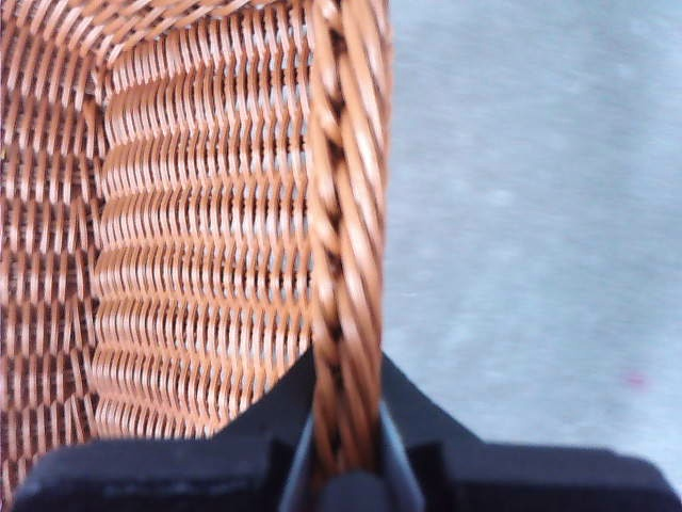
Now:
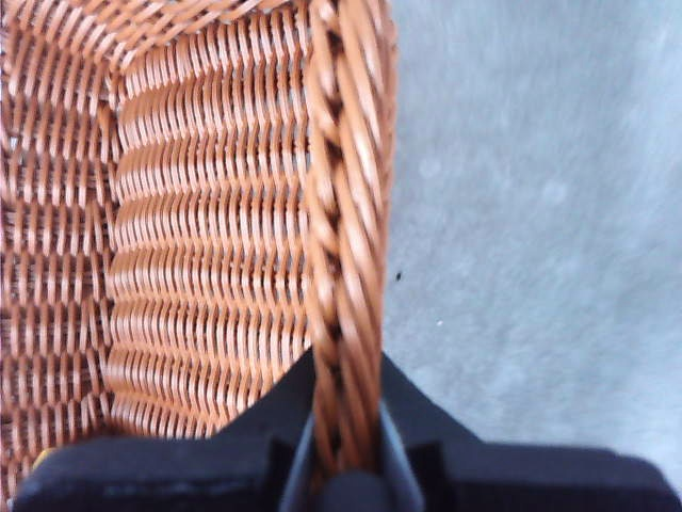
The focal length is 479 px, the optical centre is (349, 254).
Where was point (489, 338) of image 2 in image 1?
[446, 307]
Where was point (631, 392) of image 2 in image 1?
[546, 348]
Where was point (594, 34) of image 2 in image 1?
[538, 76]
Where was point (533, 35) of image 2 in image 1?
[492, 73]
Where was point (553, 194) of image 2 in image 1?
[500, 199]
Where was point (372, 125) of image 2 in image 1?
moved
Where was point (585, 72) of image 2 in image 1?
[529, 106]
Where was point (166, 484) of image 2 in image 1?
on the gripper
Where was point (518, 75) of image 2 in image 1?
[479, 104]
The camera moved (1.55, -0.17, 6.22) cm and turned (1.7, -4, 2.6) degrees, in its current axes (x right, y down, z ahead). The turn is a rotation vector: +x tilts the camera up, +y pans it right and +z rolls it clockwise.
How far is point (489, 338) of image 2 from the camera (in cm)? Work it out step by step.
Same point in image 1: (446, 307)
Lens distortion: small
With the camera's turn undone = (446, 307) rotated by (-1.7, 4, -2.6) degrees = (484, 317)
Parallax in y = 317 - 338 = -21 px
Pixels from centre = 317 - 254 = 63 px
Depth = (focal length * move down - pixels from centre * move ahead) / parallax = (479 * (-0.17) - 63 * 6.22) / (-21) = (-81.43 - 391.86) / (-21) = -473.29 / (-21) = 22.5 cm
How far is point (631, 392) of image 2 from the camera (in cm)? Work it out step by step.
Same point in image 1: (546, 348)
Lens distortion: small
With the camera's turn undone = (546, 348) rotated by (-1.7, 4, -2.6) degrees = (592, 356)
Parallax in x = 592 - 631 = -39 px
Pixels from centre = 592 - 349 = 243 px
Depth = (focal length * move right - pixels from centre * move ahead) / parallax = (479 * 1.55 - 243 * 6.22) / (-39) = (742.45 - 1511.46) / (-39) = -769.01 / (-39) = 19.7 cm
